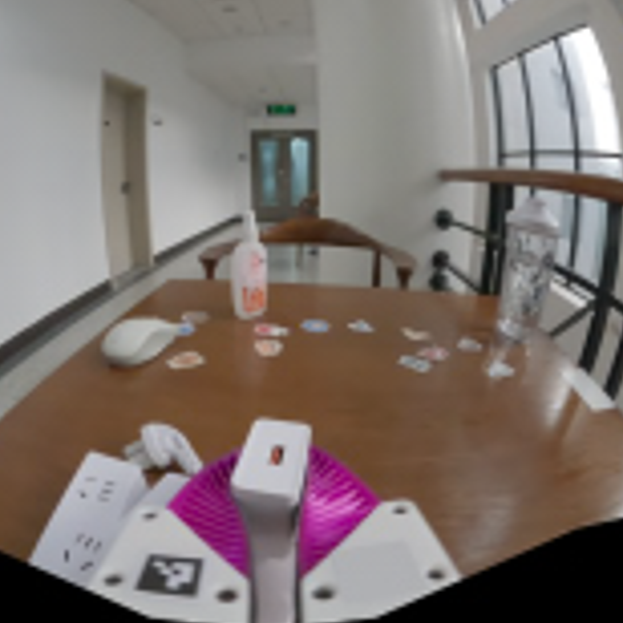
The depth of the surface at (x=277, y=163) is 673 centimetres.
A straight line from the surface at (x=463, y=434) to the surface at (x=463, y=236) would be 144 centimetres long.
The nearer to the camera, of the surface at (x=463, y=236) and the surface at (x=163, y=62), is the surface at (x=463, y=236).
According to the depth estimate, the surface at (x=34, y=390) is 29 centimetres from the camera.
